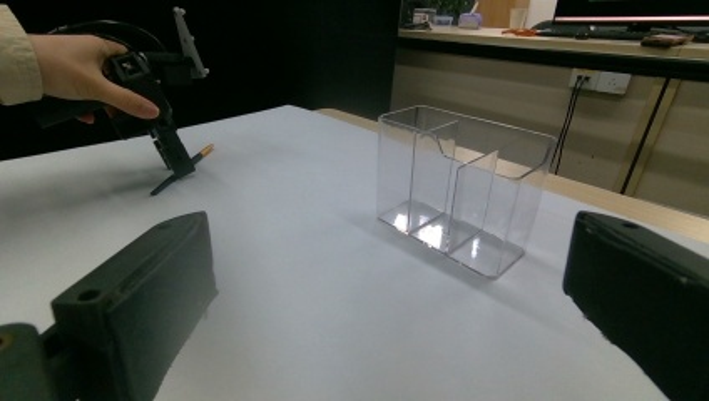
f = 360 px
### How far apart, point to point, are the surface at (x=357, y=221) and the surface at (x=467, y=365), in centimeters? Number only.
17.4

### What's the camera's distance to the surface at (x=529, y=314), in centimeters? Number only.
25.2

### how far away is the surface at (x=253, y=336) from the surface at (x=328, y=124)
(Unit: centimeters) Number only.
44.2

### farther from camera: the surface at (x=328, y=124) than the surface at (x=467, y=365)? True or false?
True

